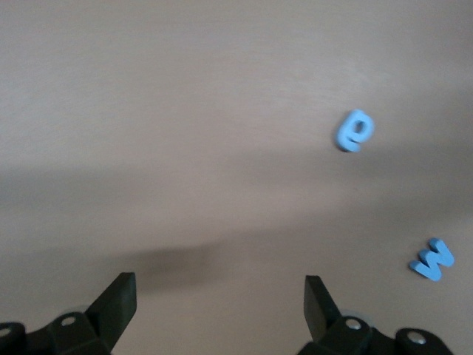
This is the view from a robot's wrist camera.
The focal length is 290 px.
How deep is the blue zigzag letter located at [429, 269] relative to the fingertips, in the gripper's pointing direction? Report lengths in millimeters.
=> 114mm
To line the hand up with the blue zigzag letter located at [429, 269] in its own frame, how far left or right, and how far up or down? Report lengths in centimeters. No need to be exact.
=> right by 20cm / down by 4cm
